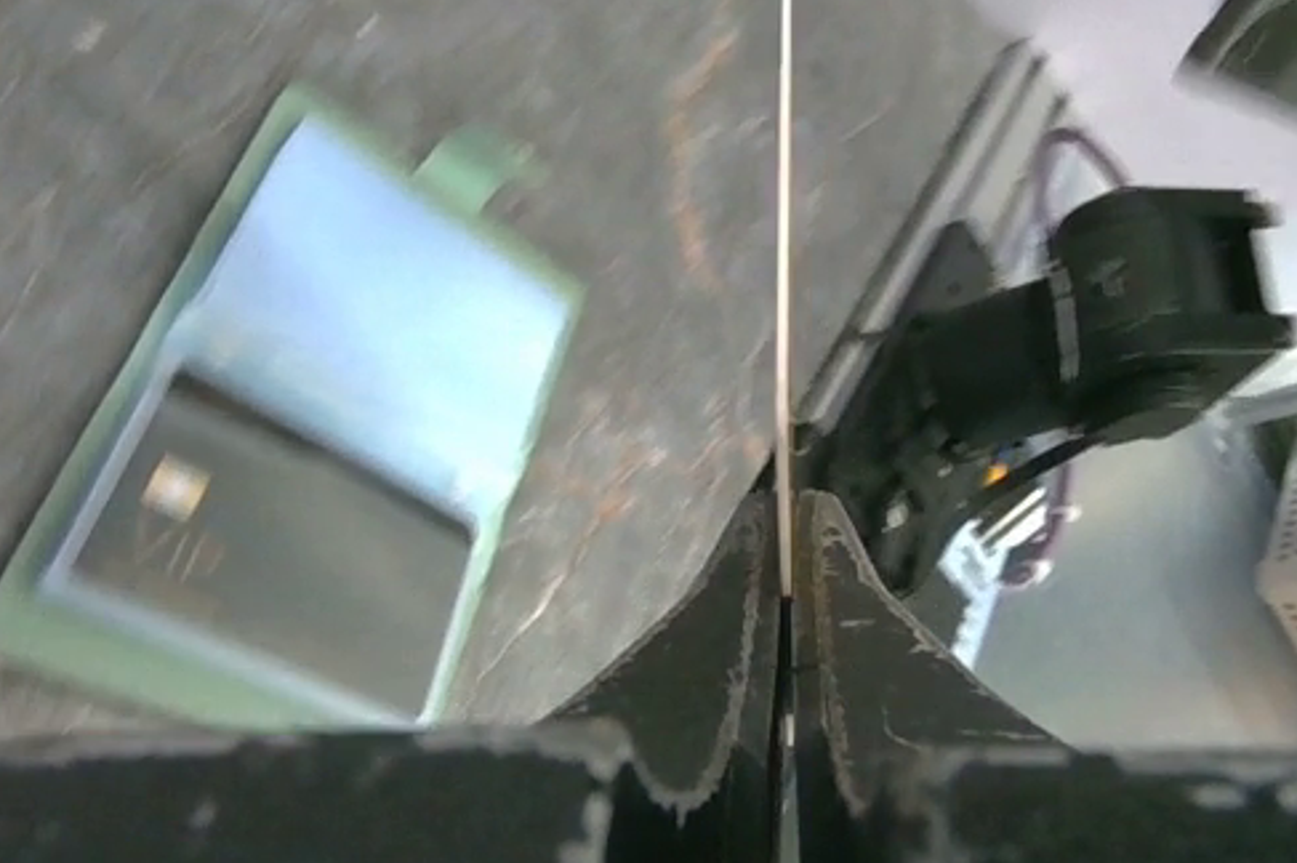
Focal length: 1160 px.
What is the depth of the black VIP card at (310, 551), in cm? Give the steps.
Real size ≈ 8.2 cm
Opposite edges: (123, 475), (451, 609)
Size in pixels = √((451 - 123)² + (609 - 475)²) = 354 px
Depth = focal length · real size / size in pixels = 1160 · 8.2 / 354 = 26.9 cm
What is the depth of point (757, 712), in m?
0.081
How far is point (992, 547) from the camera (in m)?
0.516
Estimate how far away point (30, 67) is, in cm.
25.8
